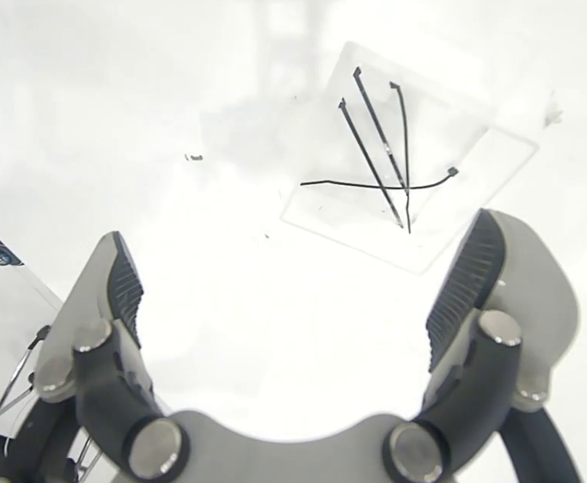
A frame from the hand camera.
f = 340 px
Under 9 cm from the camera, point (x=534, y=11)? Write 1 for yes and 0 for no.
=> 0
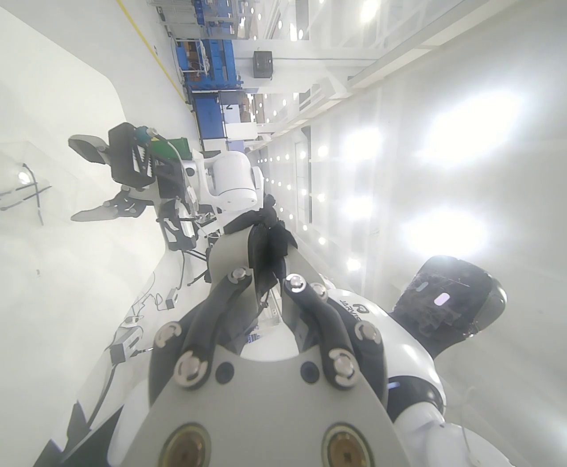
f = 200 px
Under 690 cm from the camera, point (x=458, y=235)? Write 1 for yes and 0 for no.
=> 1
